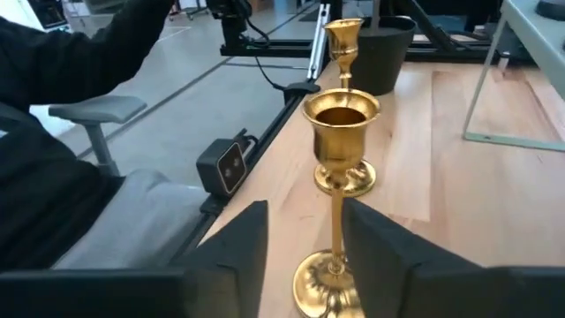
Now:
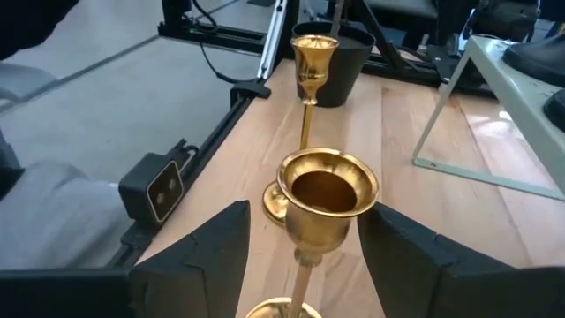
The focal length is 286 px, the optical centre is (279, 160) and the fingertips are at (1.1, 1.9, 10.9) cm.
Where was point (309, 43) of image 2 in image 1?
[338, 25]
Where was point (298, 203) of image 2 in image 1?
[321, 123]
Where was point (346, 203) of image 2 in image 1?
[359, 121]
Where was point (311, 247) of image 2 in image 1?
[336, 166]
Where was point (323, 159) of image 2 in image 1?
[339, 97]
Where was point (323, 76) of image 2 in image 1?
[353, 51]
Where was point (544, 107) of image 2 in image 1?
[563, 43]
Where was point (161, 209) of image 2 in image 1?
[229, 183]
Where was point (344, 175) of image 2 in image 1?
[355, 106]
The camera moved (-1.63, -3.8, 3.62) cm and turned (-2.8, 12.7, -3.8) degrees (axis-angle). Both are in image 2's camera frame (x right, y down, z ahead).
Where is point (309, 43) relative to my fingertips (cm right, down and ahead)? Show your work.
Match in image 1: (338, 25)
Lens distortion: small
With the camera's turn undone = (338, 25) rotated by (2.8, -12.7, 3.8) degrees = (284, 13)
Parallax in y = 13 − 43 = -30 px
Pixels from centre = 13 − 160 = -147 px
Depth = (focal length × move down − pixels from centre × move ahead) ÷ parallax = (286 × (-3.8) − (-147) × 3.62) ÷ (-30) = (-1086.8 − (-532.14)) ÷ (-30) = -554.66 ÷ (-30) = 18.5 cm
Right of the camera = (x − centre x) × depth ÷ focal length = (309 − 279) × 18.5 ÷ 286 = 1.9 cm
Down from the camera = (y − centre y) × depth ÷ focal length = (43 − 160) × 18.5 ÷ 286 = -7.6 cm
From the fingertips = (right, down, depth) − fingertips = (1.9, -7.6, 18.5) − (1.1, 1.9, 10.9) = (0.8, -9.5, 7.6) cm
Between the fingers? no
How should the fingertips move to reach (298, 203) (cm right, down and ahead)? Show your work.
Match in image 1: (321, 123)
Lens distortion: small
With the camera's turn undone = (321, 123) rotated by (2.8, -12.7, 3.8) degrees = (260, 110)
Parallax in y = 110 − 203 = -93 px
Pixels from centre = 110 − 160 = -50 px
Depth = (focal length × move down − pixels from centre × move ahead) ÷ parallax = (286 × (-3.8) − (-50) × 3.62) ÷ (-93) = (-1086.8 − (-181)) ÷ (-93) = -905.8 ÷ (-93) = 9.7 cm
Right of the camera = (x − centre x) × depth ÷ focal length = (298 − 279) × 9.7 ÷ 286 = 0.6 cm
Down from the camera = (y − centre y) × depth ÷ focal length = (203 − 160) × 9.7 ÷ 286 = 1.5 cm
From the fingertips = (right, down, depth) − fingertips = (0.6, 1.5, 9.7) − (1.1, 1.9, 10.9) = (-0.5, -0.4, -1.2) cm
Between the fingers? yes
